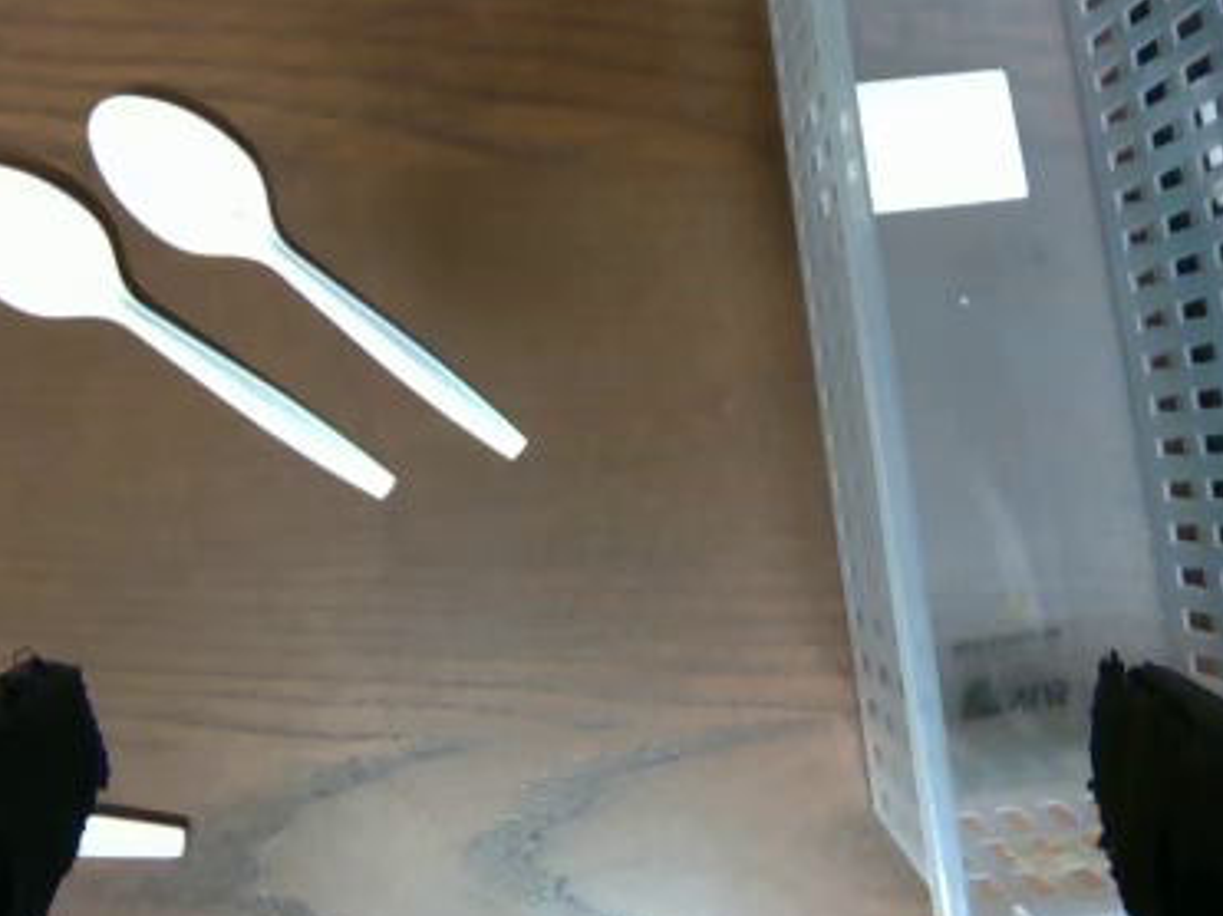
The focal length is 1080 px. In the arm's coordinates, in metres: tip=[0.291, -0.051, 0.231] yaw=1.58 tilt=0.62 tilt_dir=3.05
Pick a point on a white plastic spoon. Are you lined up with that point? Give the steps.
White plastic spoon: pixel (28, 242)
Going straight down, the gripper lands at: (524, 574)
Error right in the image ≈ -0.157 m
Error up in the image ≈ 0.100 m
Image right, in the arm's axes = (cos(yaw), sin(yaw)) = (cos(1.58), sin(1.58)) = (-0.009, 1.000)
Image up, in the arm's axes = (-sin(yaw), cos(yaw)) = (-1.000, -0.009)
Move = error right × image right + error up × image up = -0.157 × (-0.009, 1.000) + 0.100 × (-1.000, -0.009) = (-0.099, -0.158) m
Target = tip + move = (0.291, -0.051) + (-0.099, -0.158) = (0.192, -0.209) m
Length of the move = √((-0.099)² + (-0.158)²) = 0.186 m
Lined up (within 0.02 m)? 0.186 ≥ 0.02, so no
